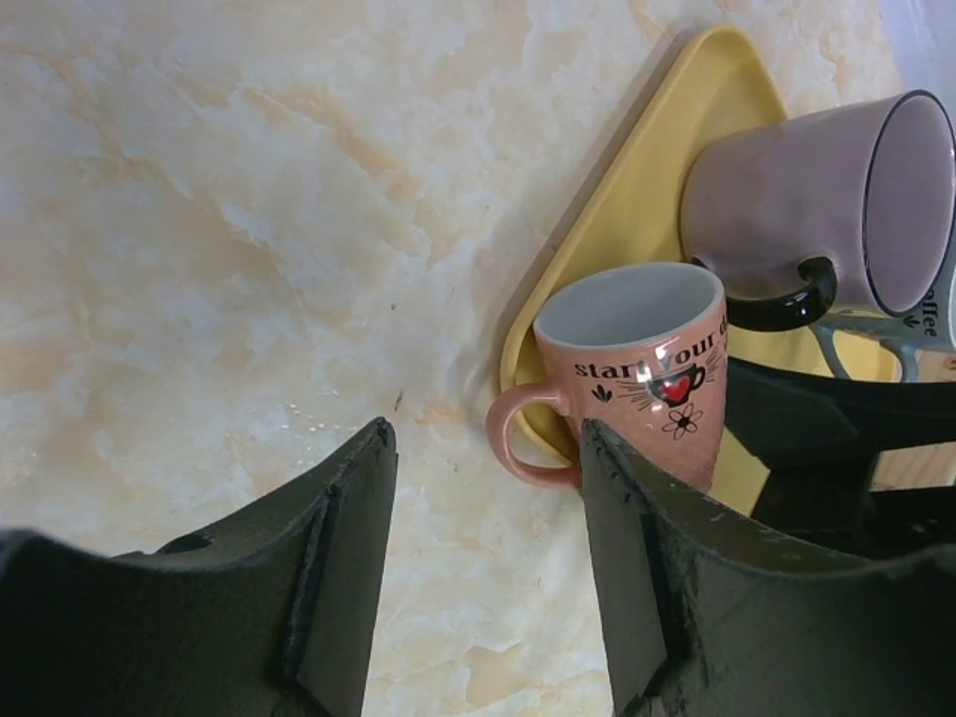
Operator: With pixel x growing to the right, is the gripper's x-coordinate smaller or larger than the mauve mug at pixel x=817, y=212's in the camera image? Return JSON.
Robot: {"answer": "smaller"}
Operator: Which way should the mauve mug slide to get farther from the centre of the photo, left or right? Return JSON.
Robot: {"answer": "right"}
